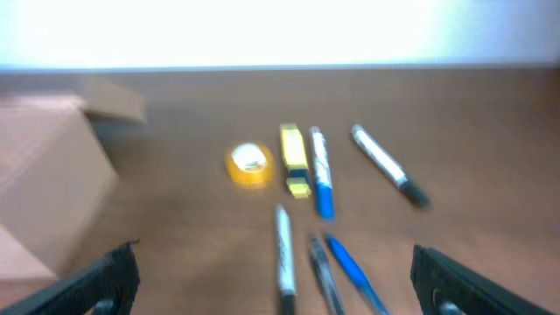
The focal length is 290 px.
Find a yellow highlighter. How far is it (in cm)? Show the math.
Position in the image: (298, 183)
Endpoints: (284, 162), (306, 159)
Apparent size = √((306 - 284)² + (162 - 159)²) = 22 px
Real size ≈ 2.6 cm
Distance = focal length × real size / apparent size = 290 × 2.6 / 22 = 34.3 cm
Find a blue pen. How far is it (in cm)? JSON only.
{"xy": [348, 265], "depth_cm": 24.6}
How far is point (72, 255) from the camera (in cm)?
27.1
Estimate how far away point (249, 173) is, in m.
0.33
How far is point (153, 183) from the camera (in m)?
0.34
